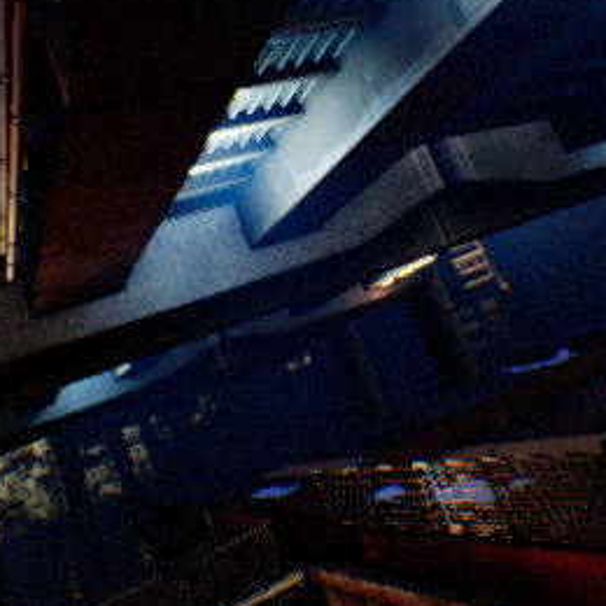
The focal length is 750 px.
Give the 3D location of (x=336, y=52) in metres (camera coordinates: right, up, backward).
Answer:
(0.60, 4.45, -12.47)

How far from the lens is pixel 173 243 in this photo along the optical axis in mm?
18354

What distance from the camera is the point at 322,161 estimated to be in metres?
14.3

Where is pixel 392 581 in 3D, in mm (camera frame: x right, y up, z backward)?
(1735, -5164, -16050)

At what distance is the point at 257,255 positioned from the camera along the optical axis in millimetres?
19066

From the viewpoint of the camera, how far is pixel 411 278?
2005 inches

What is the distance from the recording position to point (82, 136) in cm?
819

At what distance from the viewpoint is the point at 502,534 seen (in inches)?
493

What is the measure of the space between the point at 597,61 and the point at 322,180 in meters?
10.2

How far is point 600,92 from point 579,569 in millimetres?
15090

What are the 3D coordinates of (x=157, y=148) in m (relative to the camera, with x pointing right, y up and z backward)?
(-1.90, 2.07, -9.46)

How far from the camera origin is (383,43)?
444 inches

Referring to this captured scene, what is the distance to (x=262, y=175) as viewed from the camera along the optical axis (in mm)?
16987

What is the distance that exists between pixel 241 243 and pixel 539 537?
1007cm

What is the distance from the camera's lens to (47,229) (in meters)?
11.1
